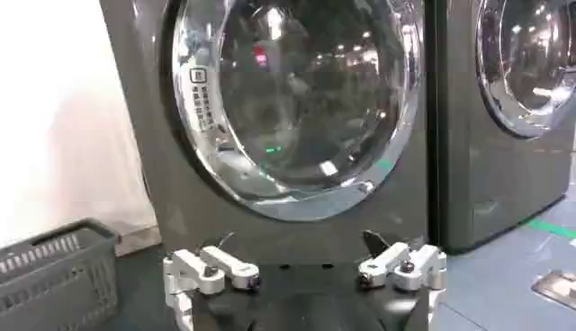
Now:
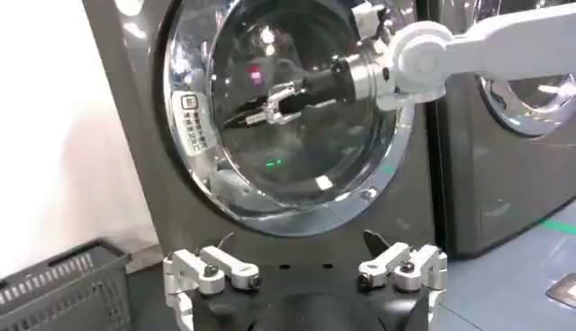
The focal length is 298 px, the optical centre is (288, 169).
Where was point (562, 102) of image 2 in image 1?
[555, 106]
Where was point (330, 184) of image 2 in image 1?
[332, 172]
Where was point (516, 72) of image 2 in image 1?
moved
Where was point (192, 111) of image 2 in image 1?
[200, 85]
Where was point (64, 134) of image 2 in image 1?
[53, 110]
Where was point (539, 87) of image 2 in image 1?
[534, 90]
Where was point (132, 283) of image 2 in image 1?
[121, 266]
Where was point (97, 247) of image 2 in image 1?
[84, 228]
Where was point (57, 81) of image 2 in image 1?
[48, 53]
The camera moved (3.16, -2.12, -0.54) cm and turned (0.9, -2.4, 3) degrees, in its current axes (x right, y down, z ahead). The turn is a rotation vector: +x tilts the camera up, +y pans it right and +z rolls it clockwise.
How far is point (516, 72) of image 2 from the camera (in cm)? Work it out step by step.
In image 1: it moved, so can't triangulate
Depth by eye ≈ 37.2 cm
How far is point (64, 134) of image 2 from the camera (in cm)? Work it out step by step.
In image 1: (53, 110)
Lens distortion: small
With the camera's turn undone = (53, 110) rotated by (-0.9, 2.4, -3) degrees = (71, 128)
Disparity in x = 71 - 64 = 7 px, too small to triangulate
Depth by eye ≈ 107.9 cm
